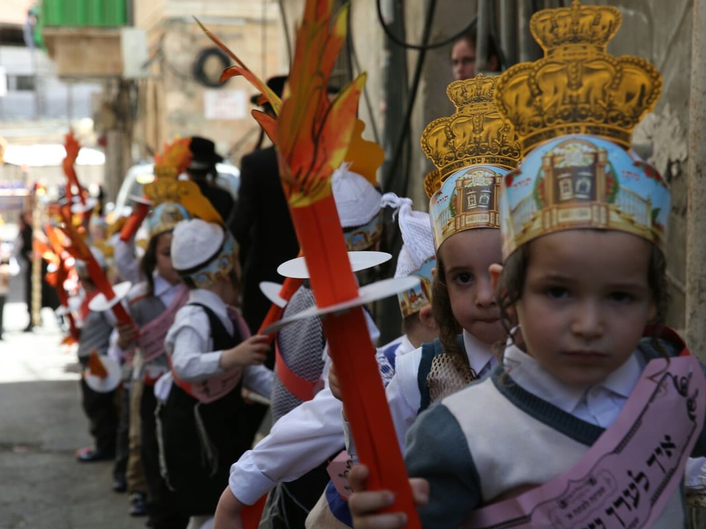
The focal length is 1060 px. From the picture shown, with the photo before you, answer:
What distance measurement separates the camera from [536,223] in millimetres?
1673

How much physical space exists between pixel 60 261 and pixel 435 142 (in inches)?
267

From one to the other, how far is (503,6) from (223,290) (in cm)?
199

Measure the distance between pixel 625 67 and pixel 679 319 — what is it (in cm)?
273

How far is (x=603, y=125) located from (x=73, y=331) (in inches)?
279

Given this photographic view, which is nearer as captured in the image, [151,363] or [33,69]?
[151,363]

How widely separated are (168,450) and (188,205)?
1127 millimetres

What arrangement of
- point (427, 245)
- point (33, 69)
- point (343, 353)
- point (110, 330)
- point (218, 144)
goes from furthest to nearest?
point (33, 69) > point (218, 144) > point (110, 330) > point (427, 245) > point (343, 353)

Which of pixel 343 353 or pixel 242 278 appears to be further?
pixel 242 278

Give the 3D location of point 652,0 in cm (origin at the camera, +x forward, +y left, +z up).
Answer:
(459, -129, 113)

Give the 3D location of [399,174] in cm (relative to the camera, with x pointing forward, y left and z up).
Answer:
(748, -33, 63)

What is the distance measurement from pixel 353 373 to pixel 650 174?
583 millimetres

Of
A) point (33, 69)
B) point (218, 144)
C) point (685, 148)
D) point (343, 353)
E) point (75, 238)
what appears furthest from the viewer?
point (33, 69)

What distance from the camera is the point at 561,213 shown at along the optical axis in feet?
5.41

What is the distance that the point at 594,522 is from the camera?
5.54 feet

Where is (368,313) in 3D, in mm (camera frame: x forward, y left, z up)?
(3327, -50, -152)

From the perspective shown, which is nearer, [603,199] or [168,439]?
[603,199]

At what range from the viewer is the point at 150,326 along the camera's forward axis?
5615 millimetres

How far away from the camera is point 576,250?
162 centimetres

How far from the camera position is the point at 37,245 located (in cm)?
1729

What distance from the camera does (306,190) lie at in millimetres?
1485

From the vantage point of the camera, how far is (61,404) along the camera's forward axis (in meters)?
11.1

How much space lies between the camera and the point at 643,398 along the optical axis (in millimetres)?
1725
